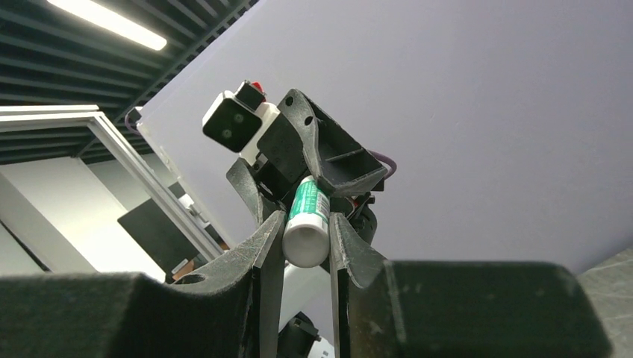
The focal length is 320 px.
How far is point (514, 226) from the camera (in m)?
0.694
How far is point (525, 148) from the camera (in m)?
0.661
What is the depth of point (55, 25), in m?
2.030
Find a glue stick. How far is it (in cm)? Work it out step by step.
Position in the image: (306, 235)
Edges: (288, 221), (328, 221)
Span in the image = 328 − 288 = 40 px
Real span ≈ 1.6 cm
Depth = focal length × real span / span in the image = 320 × 1.6 / 40 = 12.8 cm
